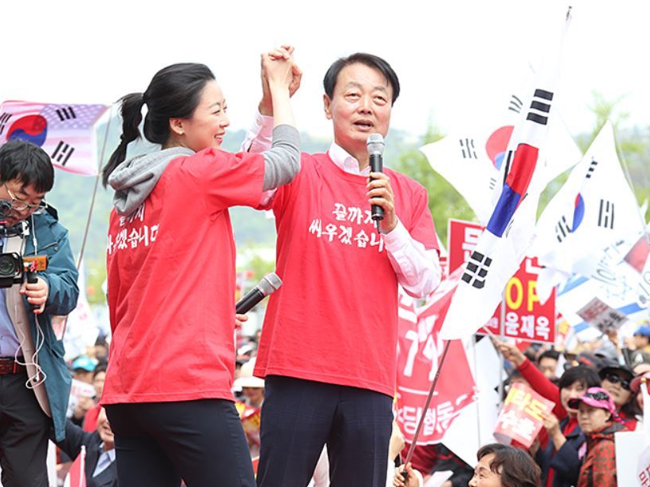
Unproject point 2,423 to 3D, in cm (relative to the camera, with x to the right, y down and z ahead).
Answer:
(-142, 79, 429)

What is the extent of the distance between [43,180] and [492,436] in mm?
4121

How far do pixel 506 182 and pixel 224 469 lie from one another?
1925 mm

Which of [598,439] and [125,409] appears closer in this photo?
[125,409]

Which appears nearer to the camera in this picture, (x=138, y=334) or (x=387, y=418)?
(x=138, y=334)

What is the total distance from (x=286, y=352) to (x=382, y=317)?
15.4 inches

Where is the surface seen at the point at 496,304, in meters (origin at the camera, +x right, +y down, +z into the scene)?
(0.74, 0.27, 4.21)

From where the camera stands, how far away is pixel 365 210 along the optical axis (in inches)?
150

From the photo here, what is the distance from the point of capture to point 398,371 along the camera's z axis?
265 inches

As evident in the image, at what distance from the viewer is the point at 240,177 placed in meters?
3.22

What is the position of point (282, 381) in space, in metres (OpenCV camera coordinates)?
(-0.16, 0.52, 3.67)

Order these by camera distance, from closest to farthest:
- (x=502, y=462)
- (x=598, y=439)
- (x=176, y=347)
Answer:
(x=176, y=347) < (x=502, y=462) < (x=598, y=439)

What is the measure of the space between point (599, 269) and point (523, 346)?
2030 millimetres

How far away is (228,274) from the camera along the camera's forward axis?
3.22m

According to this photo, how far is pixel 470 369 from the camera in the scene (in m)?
7.25

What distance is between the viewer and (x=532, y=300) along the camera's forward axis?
801 centimetres

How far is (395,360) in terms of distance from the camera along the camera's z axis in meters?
3.82

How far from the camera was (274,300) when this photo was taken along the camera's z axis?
3759 mm

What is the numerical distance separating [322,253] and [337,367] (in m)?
0.44

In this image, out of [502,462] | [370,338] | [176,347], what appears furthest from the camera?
[502,462]

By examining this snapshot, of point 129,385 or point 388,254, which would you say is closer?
point 129,385

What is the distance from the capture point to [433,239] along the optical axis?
13.0ft

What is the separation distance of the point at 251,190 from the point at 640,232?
5690 millimetres
